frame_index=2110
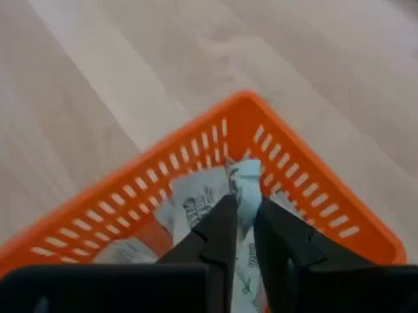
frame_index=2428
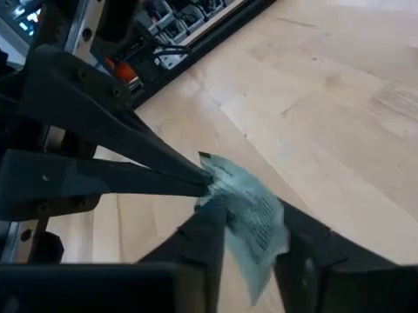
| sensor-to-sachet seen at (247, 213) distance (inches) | 4 |
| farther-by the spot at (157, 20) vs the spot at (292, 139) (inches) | 65 |
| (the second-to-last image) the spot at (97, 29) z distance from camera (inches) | 10 |
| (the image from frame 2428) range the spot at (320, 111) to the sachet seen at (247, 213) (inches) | 9 |
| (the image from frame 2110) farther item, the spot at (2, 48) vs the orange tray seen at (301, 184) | spot at (2, 48) |
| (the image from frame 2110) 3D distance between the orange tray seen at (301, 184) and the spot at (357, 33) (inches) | 7 |
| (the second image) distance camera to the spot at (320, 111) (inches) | 11 |
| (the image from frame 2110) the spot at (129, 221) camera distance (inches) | 6 |
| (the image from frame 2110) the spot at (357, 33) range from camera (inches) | 10 |
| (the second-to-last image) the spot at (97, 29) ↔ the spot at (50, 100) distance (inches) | 3 |
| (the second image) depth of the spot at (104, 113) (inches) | 4 |
